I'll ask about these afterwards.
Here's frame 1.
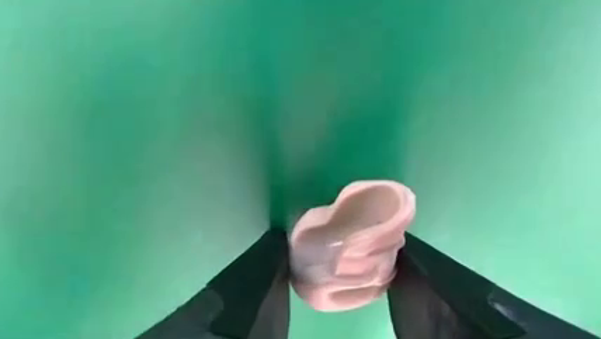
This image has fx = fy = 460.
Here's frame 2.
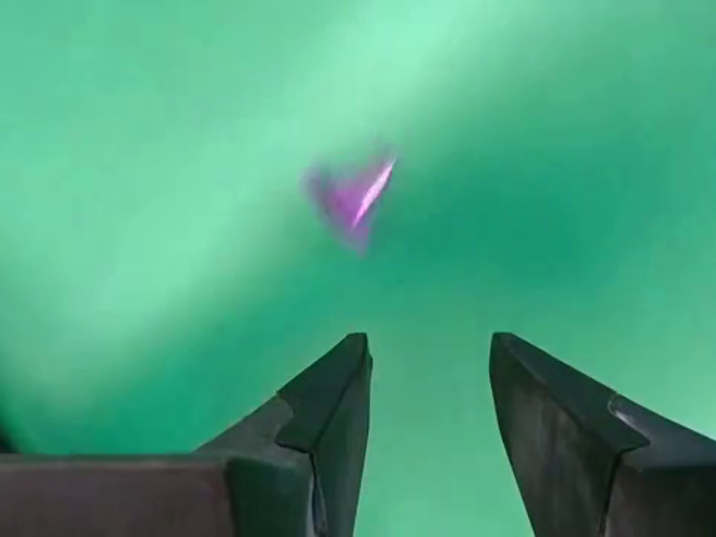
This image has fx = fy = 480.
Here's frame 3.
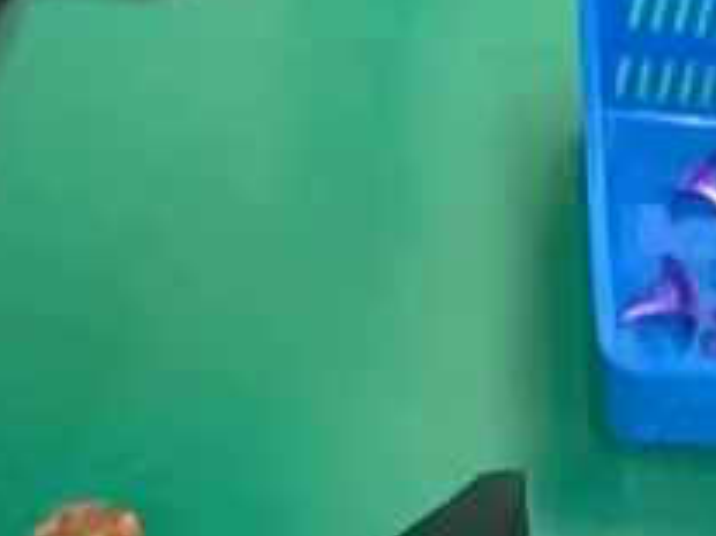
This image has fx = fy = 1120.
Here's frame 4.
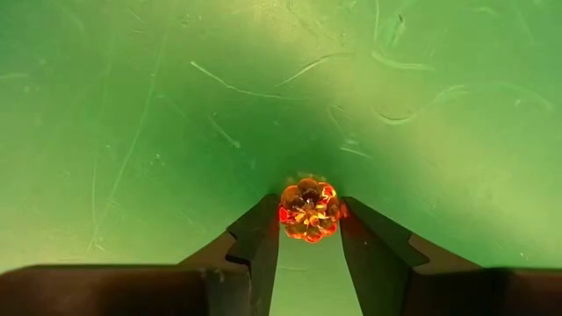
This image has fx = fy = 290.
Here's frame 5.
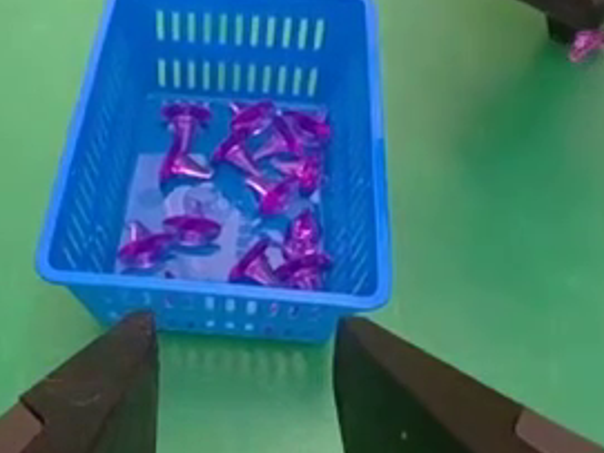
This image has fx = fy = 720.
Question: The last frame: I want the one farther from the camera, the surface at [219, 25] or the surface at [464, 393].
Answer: surface at [219, 25]

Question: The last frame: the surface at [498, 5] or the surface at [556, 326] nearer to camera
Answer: surface at [556, 326]

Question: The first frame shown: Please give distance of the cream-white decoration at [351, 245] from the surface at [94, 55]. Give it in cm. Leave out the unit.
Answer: 6.0

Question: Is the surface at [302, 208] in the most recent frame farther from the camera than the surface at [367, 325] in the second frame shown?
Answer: yes

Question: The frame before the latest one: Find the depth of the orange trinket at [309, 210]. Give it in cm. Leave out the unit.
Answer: 9.6

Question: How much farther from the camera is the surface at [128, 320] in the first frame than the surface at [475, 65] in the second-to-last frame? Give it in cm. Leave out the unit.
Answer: 3.0

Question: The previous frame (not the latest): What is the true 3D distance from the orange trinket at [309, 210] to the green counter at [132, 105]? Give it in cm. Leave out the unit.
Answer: 6.6

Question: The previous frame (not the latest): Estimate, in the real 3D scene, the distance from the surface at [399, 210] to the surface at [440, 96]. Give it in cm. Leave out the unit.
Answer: 4.0

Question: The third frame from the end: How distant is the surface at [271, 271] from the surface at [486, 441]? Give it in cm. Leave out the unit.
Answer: 7.8

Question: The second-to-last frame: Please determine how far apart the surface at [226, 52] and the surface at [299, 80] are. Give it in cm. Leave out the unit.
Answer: 2.3

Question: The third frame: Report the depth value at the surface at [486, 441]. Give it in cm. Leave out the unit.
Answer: 28.5

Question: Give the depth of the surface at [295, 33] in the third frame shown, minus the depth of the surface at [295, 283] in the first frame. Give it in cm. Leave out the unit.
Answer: 28.4

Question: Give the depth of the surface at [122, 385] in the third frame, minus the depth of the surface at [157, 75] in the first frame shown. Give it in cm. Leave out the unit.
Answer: 21.2

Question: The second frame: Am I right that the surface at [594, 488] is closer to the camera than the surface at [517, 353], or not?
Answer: yes

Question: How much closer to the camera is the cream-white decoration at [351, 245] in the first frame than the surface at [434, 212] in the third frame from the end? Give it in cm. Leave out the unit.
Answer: 24.4

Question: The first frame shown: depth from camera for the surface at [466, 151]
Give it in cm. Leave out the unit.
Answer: 10.1

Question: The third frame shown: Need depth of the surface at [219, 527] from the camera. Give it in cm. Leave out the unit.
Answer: 27.1

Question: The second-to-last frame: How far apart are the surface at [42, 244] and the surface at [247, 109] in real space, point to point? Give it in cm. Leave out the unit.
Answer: 8.6

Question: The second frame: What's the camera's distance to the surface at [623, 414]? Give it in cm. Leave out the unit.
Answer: 6.5

